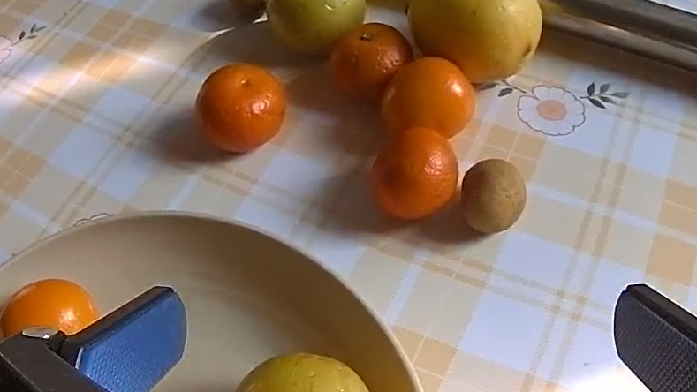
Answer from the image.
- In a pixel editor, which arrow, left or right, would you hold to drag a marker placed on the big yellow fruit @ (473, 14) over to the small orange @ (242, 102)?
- Left
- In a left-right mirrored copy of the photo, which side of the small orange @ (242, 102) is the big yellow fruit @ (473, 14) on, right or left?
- Left
